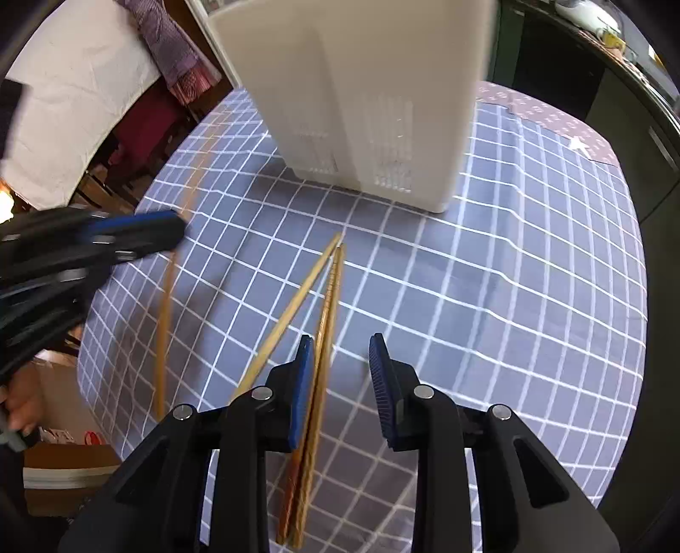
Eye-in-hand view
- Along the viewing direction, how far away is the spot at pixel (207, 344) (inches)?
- 7.0 in.
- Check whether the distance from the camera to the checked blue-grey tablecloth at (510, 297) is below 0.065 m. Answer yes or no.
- No.
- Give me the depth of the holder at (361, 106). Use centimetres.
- 11.2 cm.
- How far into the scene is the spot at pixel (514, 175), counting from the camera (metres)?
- 0.175 m.
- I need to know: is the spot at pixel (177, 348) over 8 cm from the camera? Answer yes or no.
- Yes.
